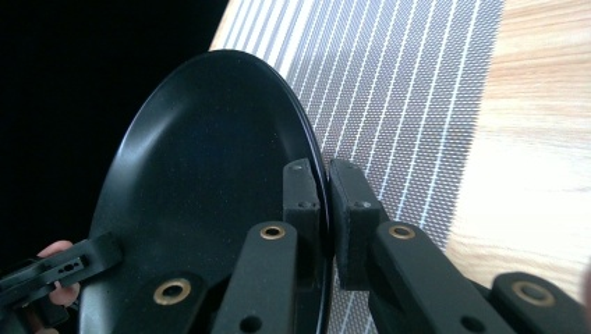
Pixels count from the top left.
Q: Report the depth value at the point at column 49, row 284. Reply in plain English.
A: Relative to the camera, the point at column 49, row 284 sits at a depth of 19.5 cm.
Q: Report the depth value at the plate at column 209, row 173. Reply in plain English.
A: Relative to the camera, the plate at column 209, row 173 sits at a depth of 18.6 cm.
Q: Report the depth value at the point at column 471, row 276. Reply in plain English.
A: Relative to the camera, the point at column 471, row 276 sits at a depth of 12.8 cm.
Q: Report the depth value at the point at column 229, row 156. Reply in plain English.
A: Relative to the camera, the point at column 229, row 156 sits at a depth of 17.6 cm.
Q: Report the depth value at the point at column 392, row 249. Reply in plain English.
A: Relative to the camera, the point at column 392, row 249 sits at a depth of 6.3 cm.
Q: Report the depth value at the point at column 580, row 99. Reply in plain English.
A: Relative to the camera, the point at column 580, row 99 sits at a depth of 12.3 cm.
